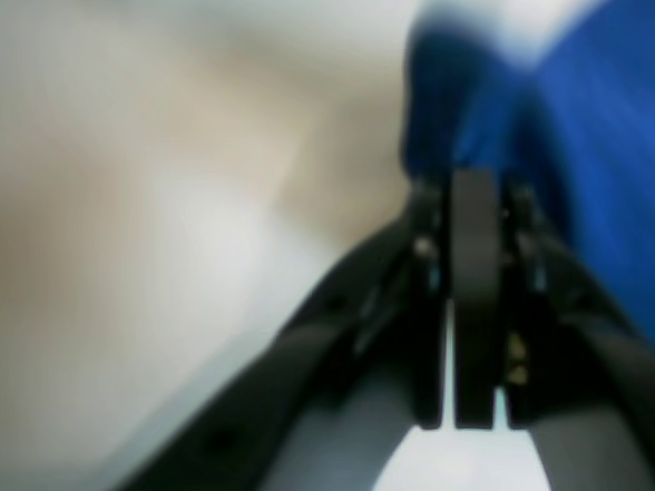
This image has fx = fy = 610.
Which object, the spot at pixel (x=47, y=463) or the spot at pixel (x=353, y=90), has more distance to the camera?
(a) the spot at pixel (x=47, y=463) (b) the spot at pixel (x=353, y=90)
b
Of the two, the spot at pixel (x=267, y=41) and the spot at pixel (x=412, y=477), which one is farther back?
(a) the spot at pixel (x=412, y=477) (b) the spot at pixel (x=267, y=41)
b
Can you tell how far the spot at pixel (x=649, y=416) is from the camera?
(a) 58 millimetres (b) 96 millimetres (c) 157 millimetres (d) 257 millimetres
a
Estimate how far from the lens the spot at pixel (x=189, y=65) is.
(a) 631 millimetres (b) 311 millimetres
b
